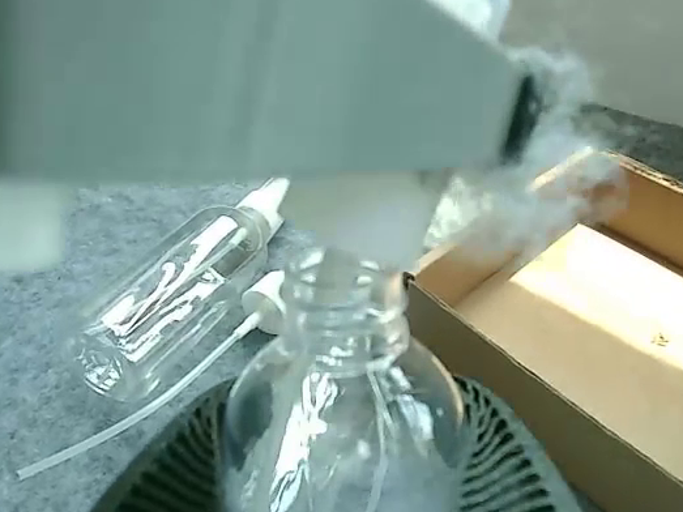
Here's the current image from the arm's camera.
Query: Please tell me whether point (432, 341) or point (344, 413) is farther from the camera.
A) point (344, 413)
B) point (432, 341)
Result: B
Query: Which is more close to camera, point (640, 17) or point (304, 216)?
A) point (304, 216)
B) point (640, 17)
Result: A
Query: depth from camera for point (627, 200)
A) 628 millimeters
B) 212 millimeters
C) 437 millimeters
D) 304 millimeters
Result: D
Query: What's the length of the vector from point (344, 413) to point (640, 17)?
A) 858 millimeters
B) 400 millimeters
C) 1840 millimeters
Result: B
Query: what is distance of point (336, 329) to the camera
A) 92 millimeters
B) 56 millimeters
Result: A
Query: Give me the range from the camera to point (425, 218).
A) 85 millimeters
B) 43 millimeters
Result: A
